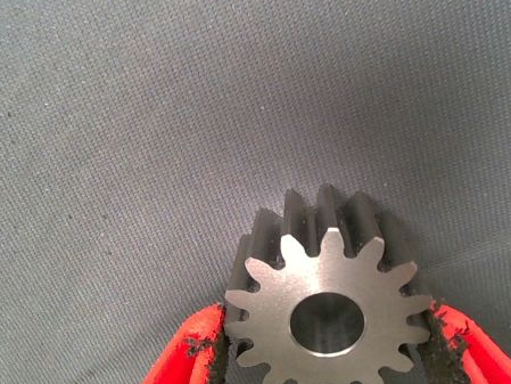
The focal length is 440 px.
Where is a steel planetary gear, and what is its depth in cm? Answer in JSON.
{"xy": [321, 308], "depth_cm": 9.5}
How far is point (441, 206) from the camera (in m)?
0.101
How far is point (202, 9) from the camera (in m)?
0.087
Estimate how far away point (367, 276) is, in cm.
7.8
